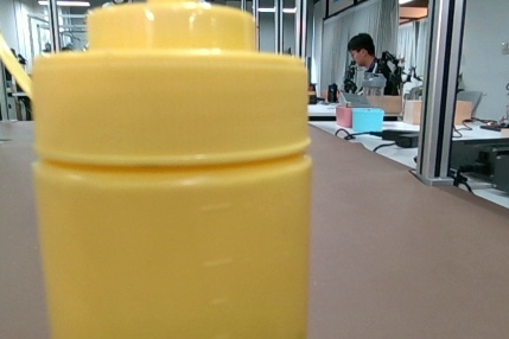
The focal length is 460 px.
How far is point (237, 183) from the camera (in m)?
0.09
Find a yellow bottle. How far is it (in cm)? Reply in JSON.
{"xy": [172, 172], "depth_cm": 8.6}
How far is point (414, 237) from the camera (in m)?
0.48
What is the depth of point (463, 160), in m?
0.83
